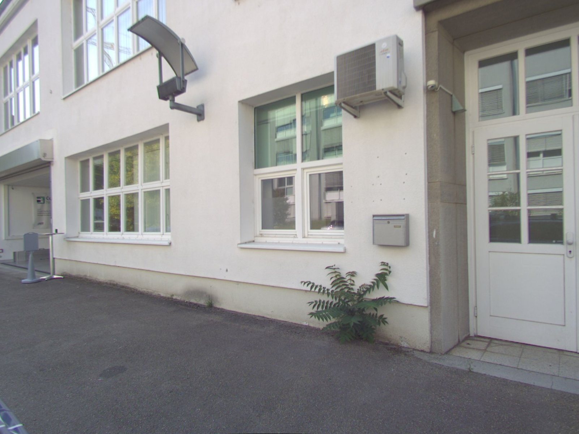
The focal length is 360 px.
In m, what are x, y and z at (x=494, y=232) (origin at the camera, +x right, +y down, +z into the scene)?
(2.25, 0.16, 4.10)

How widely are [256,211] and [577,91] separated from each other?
3963 millimetres

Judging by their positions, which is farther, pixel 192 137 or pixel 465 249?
pixel 192 137

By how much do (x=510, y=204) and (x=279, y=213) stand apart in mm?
2855

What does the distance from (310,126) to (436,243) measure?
7.27ft

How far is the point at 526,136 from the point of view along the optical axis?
3911 mm

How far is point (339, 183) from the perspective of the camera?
27.7 ft

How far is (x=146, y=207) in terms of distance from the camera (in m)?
7.52

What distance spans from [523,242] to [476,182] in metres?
0.78

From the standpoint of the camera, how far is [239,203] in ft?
17.4

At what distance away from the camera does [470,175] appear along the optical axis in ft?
13.9

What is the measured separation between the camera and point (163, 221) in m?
7.09

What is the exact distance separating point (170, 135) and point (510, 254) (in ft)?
20.1

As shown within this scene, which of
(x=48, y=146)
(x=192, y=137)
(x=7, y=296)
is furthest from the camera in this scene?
(x=48, y=146)

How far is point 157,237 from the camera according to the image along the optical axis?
711cm

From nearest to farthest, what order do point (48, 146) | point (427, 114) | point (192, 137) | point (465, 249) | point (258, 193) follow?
point (427, 114) < point (465, 249) < point (258, 193) < point (192, 137) < point (48, 146)

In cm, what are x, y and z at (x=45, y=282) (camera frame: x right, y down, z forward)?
(-595, 155, 851)

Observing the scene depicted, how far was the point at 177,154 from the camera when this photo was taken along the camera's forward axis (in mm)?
6247

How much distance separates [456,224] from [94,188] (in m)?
8.57

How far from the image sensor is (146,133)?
281 inches

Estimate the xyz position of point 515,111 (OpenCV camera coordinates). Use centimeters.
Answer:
(241, -109, 398)

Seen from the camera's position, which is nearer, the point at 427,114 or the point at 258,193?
the point at 427,114

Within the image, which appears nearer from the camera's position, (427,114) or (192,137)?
(427,114)
